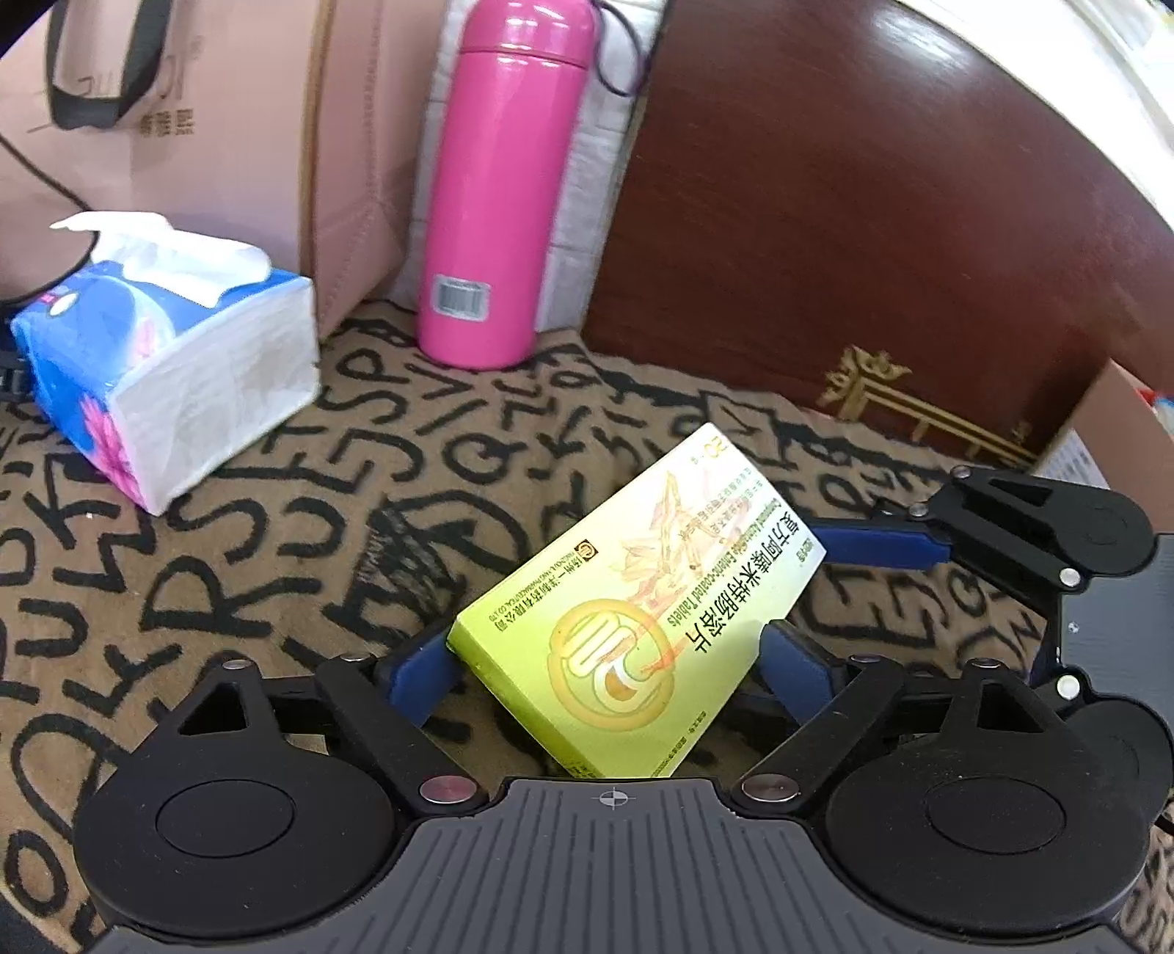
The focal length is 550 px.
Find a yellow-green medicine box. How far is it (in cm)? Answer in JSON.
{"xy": [621, 637], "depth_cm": 13.2}
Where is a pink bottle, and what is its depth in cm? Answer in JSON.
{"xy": [523, 61], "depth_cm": 17.9}
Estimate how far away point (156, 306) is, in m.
0.135
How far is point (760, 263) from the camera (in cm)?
27.8
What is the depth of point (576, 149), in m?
0.247
